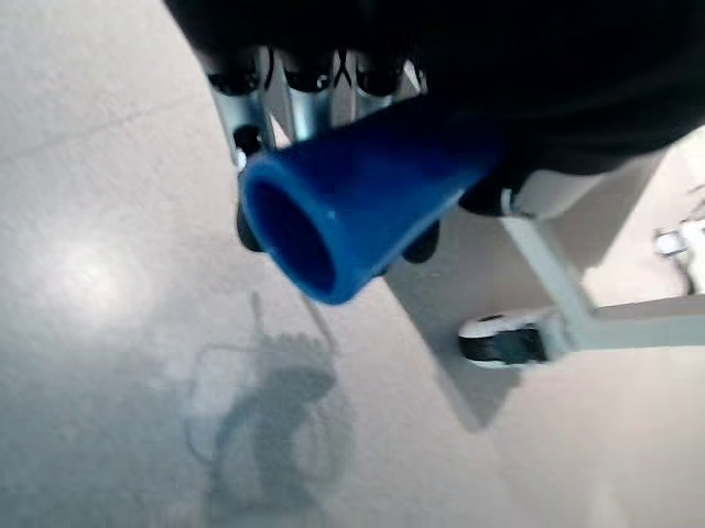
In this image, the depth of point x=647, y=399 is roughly 65.2 cm.
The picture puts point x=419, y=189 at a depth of 7.4 cm.
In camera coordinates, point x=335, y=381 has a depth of 43.5 cm.
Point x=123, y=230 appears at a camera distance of 38.7 cm.
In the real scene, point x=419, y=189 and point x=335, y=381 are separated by 39.1 cm, point to point.
